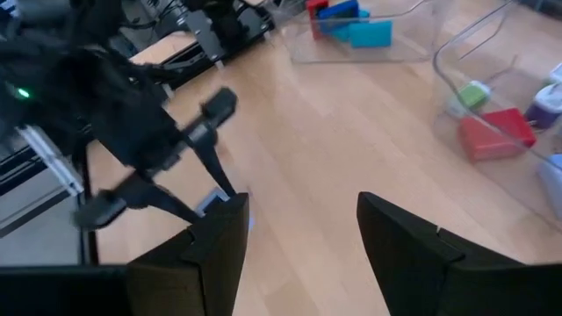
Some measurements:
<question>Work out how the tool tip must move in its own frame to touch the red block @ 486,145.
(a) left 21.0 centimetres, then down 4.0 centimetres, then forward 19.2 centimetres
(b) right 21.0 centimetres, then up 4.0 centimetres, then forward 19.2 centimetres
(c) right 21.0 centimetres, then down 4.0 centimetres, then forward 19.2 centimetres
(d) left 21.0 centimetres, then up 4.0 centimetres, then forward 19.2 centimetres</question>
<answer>c</answer>
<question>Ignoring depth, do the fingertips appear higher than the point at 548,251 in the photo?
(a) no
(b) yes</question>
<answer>b</answer>
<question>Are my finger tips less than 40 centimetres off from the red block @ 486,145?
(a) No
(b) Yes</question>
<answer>b</answer>
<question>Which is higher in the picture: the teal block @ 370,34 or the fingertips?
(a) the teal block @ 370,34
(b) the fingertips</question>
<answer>a</answer>
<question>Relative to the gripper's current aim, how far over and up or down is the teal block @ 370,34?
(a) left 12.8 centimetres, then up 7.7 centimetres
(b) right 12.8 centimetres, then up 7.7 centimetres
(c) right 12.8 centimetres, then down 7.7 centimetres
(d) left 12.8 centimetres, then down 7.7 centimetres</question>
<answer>b</answer>
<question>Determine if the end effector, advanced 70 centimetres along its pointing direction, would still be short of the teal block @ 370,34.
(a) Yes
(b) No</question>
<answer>b</answer>
